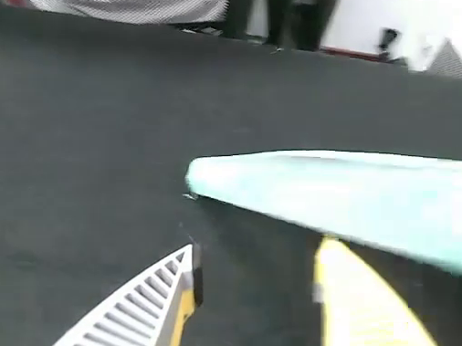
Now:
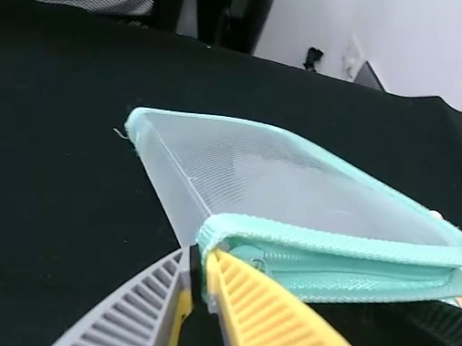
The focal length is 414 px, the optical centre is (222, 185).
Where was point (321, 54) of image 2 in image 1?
[398, 35]
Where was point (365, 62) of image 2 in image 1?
[446, 40]
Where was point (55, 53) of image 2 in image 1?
[142, 68]
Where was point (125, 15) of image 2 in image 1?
[199, 21]
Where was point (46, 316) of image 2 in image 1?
hidden
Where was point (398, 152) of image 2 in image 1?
out of view
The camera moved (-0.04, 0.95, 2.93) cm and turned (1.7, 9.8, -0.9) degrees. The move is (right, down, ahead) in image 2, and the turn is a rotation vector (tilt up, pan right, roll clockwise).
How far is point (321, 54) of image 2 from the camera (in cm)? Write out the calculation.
Match in image 1: (398, 35)
Lens distortion: small
With the camera's turn undone = (398, 35) rotated by (-1.7, -9.8, 0.9) degrees = (320, 59)
Parallax in y = 59 - 54 = 5 px, too small to triangulate
Estimated depth: about 161.2 cm
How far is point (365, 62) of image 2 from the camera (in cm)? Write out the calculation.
Match in image 1: (446, 40)
Lens distortion: small
With the camera's turn undone = (446, 40) rotated by (-1.7, -9.8, 0.9) degrees = (362, 66)
Parallax in y = 66 - 62 = 4 px, too small to triangulate
Estimated depth: about 135.5 cm
